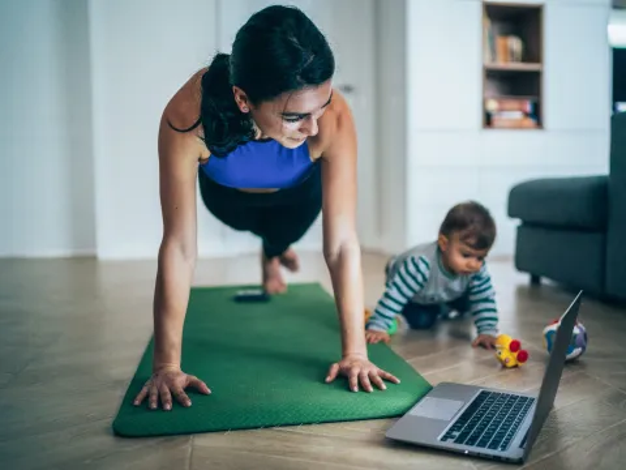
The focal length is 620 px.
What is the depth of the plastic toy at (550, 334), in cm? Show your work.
Edges: (544, 339), (587, 339)
True size ~ 9.6 cm
Size in pixels = 587 - 544 = 43 px
Depth = focal length * true size / size in pixels = 620 * 9.6 / 43 = 138.4 cm
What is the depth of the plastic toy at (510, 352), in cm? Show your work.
Edges: (507, 334), (507, 367)
True size ~ 7.3 cm
Size in pixels = 367 - 334 = 33 px
Depth = focal length * true size / size in pixels = 620 * 7.3 / 33 = 137.2 cm
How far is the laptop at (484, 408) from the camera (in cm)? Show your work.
Edges: (385, 435), (578, 309)
True size ~ 35.8 cm
Size in pixels = sqrt((578 - 385)**2 + (435 - 309)**2) = 230 px
Depth = focal length * true size / size in pixels = 620 * 35.8 / 230 = 96.5 cm
